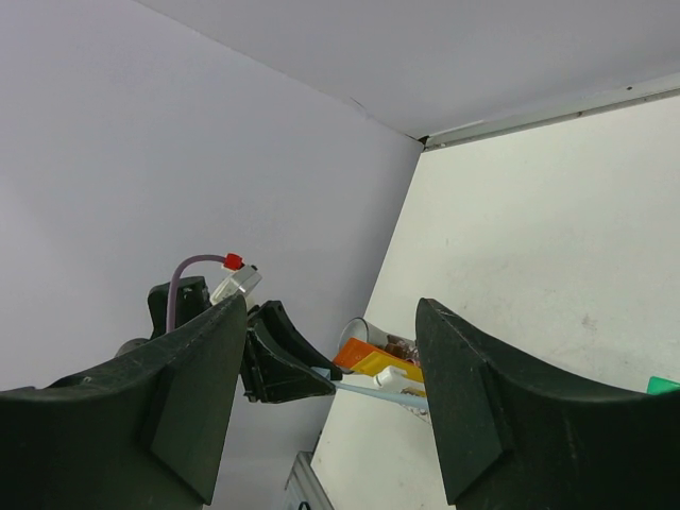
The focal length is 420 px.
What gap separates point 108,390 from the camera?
6.6 cm

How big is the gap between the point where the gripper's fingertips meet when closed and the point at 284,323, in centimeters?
36.7

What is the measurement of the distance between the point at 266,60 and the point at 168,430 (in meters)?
0.838

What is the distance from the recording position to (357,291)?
94.5 cm

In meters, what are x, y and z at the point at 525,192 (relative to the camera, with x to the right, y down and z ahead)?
(0.265, -0.085, 0.588)

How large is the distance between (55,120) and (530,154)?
77.1 cm

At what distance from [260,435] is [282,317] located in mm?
507

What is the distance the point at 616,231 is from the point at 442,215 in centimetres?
32.9

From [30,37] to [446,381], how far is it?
2.862 ft

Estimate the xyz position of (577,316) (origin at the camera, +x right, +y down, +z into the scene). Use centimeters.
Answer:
(26.2, 6.9, 45.4)

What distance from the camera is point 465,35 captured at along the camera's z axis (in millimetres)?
529

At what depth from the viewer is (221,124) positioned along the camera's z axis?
0.805m

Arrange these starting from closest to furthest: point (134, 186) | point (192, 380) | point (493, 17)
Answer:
point (192, 380)
point (493, 17)
point (134, 186)

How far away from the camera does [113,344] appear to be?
771mm

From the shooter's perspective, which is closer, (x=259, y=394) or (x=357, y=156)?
(x=259, y=394)

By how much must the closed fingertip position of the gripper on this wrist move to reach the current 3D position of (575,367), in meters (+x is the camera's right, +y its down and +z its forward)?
(0.253, 0.101, 0.287)

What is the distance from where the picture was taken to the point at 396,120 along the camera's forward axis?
0.893 m

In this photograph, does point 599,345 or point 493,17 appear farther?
point 493,17

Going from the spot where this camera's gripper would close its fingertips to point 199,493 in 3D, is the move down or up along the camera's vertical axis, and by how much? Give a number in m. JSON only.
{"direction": "down", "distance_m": 0.039}

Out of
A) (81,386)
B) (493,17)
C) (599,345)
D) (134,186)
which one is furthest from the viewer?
(134,186)

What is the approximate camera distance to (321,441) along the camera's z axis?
0.867 metres

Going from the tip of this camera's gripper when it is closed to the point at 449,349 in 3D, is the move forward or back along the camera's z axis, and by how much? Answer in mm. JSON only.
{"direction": "back", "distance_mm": 43}

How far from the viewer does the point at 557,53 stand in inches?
19.77

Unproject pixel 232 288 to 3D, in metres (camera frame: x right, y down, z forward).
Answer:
(-0.115, 0.038, 0.456)

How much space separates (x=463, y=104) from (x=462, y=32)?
0.661ft

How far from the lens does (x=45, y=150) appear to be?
703mm

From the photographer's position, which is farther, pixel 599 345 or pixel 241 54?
pixel 241 54
